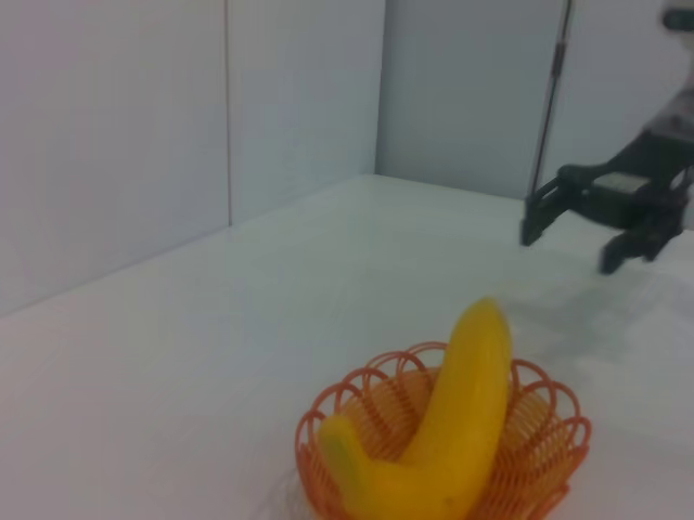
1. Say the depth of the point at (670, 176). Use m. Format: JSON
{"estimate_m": 0.493}
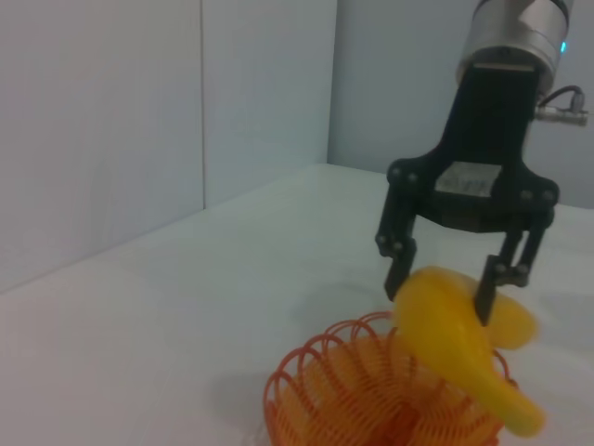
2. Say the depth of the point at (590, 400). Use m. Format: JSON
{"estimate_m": 0.427}
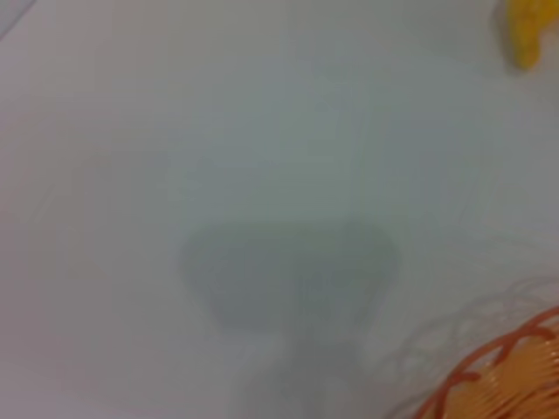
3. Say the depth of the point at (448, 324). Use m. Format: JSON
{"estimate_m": 0.269}
